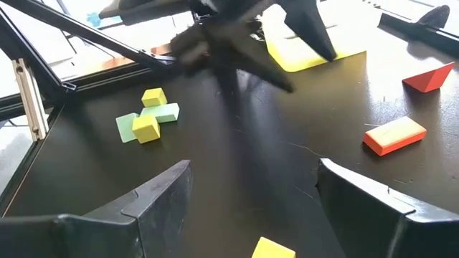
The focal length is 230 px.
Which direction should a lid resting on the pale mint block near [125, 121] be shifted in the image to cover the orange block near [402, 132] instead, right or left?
right
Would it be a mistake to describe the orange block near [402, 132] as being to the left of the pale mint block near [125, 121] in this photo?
yes
